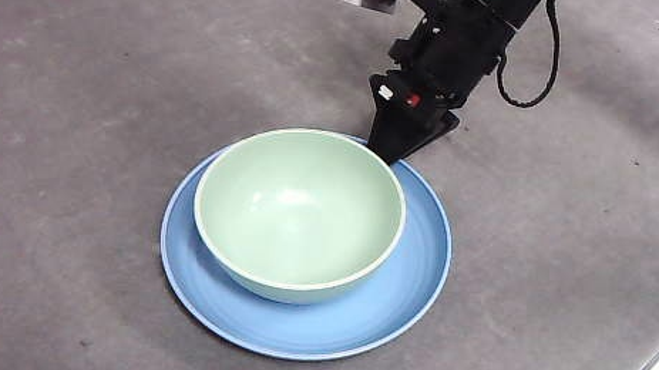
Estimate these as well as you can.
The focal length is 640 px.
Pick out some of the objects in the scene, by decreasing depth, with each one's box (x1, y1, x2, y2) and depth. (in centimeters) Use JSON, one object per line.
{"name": "light green bowl", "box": [194, 130, 406, 305], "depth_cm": 49.0}
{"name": "blue plate", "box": [161, 151, 451, 360], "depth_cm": 45.1}

